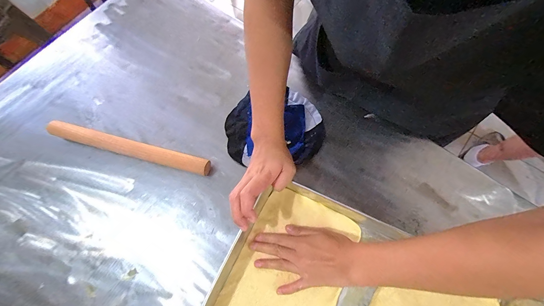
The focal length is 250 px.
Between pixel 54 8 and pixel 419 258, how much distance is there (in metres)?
2.60

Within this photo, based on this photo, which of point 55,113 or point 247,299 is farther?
point 55,113

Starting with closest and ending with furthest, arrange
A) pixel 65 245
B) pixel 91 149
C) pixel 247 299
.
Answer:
1. pixel 247 299
2. pixel 65 245
3. pixel 91 149

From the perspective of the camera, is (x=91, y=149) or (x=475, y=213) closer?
(x=475, y=213)

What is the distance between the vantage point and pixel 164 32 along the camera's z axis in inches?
21.74

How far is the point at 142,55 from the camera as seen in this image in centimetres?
53.3

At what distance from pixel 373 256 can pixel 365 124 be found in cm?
24.2

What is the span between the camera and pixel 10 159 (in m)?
0.46

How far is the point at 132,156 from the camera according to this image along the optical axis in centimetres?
45.6

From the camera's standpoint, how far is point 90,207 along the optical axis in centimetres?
42.0

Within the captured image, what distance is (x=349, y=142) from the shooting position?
445 mm

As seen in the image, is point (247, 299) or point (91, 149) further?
point (91, 149)

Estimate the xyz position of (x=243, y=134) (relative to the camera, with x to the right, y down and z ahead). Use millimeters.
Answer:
(-51, -33, 442)

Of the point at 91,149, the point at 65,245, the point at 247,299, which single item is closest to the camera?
the point at 247,299

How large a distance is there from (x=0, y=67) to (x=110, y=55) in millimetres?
1872

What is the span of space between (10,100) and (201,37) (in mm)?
412

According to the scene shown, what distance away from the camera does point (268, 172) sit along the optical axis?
334 mm

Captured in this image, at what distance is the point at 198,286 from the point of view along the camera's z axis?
37.9 cm

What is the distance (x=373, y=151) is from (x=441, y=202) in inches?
5.18

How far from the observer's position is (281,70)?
34.7 centimetres

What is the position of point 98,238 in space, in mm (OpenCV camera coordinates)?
(-285, 140, 408)

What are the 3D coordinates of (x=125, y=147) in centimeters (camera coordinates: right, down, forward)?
(-26.7, -1.0, 45.3)

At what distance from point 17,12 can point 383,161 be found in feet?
7.20
